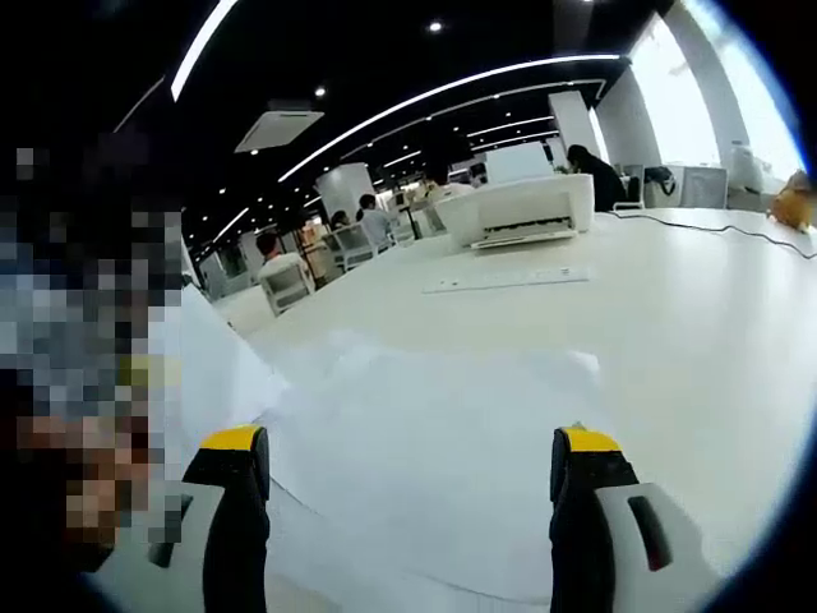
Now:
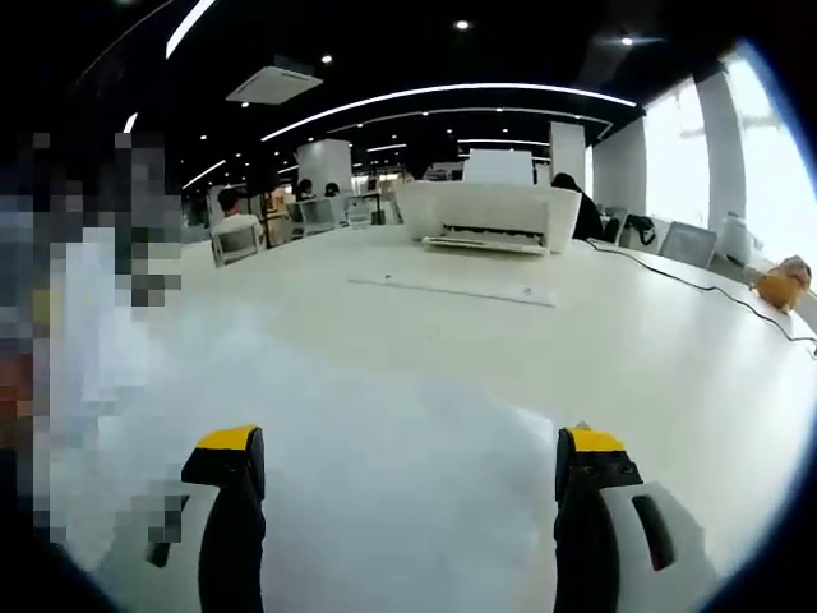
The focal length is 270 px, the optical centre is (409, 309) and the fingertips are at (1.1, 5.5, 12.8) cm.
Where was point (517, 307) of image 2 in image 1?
[559, 287]
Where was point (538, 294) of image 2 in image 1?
[575, 272]
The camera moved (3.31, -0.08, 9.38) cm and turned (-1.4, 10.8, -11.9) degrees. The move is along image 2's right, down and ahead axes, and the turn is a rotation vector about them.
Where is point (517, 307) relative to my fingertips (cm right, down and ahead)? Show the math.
Same point in image 1: (559, 287)
Lens distortion: too large to triangulate
Estimated depth ≈ 28.6 cm
Right of the camera ≈ 12.1 cm
Down from the camera ≈ -0.3 cm
From the fingertips = (right, down, depth) − fingertips = (12.1, -0.3, 28.6) − (1.1, 5.5, 12.8) = (11.0, -5.8, 15.8) cm
Would the fingertips close on that exact spot? no
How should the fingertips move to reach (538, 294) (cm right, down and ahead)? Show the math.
Same point in image 1: (575, 272)
Lens distortion: too large to triangulate
Estimated depth ≈ 31.5 cm
Right of the camera ≈ 16.3 cm
Down from the camera ≈ -2.0 cm
From the fingertips = (right, down, depth) − fingertips = (16.3, -2.0, 31.5) − (1.1, 5.5, 12.8) = (15.2, -7.5, 18.7) cm
Would the fingertips close on that exact spot? no
